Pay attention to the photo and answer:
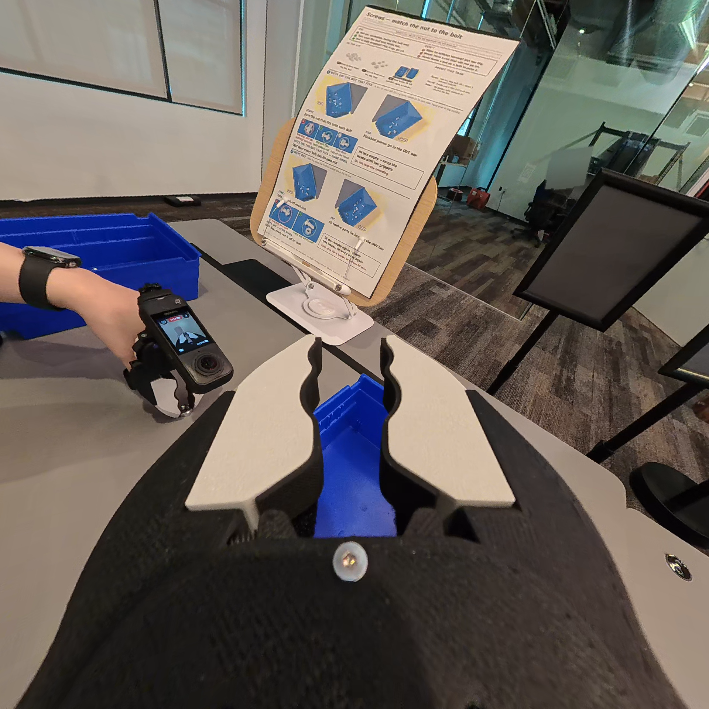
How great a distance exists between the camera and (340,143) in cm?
50.4

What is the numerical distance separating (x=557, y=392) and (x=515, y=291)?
58.10 inches

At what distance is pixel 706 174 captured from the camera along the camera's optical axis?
249.9cm

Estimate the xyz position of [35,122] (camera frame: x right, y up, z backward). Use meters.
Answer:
(-2.105, 1.535, -1.964)

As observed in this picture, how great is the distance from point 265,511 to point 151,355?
32.9cm

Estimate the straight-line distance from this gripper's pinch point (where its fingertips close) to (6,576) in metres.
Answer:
0.39

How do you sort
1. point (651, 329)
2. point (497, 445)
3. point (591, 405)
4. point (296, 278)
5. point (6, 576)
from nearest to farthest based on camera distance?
point (497, 445), point (6, 576), point (296, 278), point (591, 405), point (651, 329)

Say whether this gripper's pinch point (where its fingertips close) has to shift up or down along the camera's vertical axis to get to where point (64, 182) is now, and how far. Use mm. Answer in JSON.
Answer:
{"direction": "up", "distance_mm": 1279}

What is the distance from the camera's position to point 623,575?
1.322 ft

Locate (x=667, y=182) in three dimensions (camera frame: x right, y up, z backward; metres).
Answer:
(3.700, 2.030, -3.521)

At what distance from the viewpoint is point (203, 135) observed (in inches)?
108.69

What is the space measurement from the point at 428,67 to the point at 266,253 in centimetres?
56.8

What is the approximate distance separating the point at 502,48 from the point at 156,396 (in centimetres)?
68.5

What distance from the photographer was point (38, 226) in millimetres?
530

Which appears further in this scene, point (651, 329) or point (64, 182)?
point (651, 329)

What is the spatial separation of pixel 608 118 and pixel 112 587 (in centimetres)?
696.6

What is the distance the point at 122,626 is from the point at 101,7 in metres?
3.42

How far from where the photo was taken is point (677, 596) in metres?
0.43

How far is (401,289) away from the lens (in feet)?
8.38

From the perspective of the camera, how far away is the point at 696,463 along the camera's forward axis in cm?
171.0

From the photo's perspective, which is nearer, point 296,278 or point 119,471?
point 119,471

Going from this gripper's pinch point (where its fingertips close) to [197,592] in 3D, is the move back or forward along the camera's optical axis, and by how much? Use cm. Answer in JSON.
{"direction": "back", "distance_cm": 9.9}

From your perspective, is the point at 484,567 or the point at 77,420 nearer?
the point at 484,567

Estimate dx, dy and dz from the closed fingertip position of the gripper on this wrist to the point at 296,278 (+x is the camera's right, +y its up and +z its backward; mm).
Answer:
(-153, 198, -651)

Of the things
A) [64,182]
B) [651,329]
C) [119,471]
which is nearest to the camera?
[119,471]

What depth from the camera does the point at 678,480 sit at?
1.47 m

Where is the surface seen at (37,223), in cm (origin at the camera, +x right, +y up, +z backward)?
(-56.2, 23.1, -52.7)
